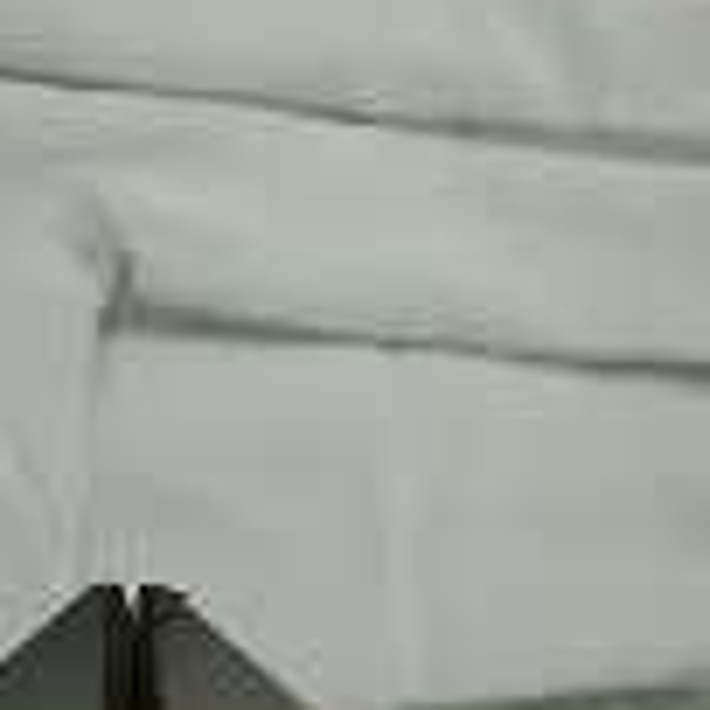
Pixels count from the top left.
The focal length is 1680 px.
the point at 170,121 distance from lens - 343mm
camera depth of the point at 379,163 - 374mm
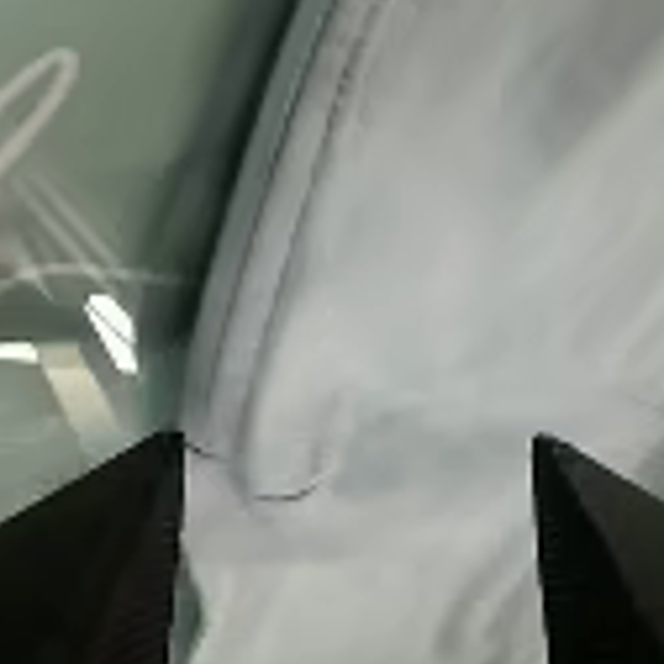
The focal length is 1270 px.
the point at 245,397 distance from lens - 206mm
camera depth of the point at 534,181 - 229mm
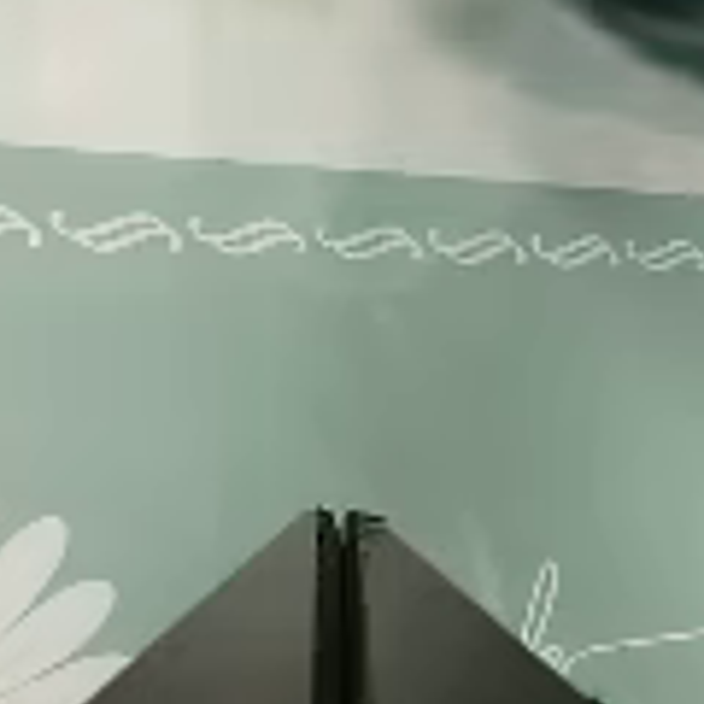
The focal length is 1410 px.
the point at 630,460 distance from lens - 412mm
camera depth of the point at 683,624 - 422mm
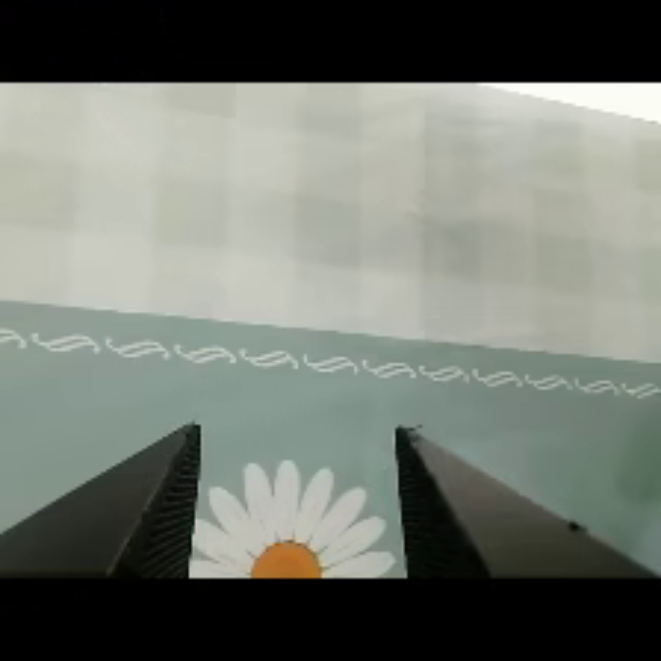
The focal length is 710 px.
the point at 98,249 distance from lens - 365mm
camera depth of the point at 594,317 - 447mm
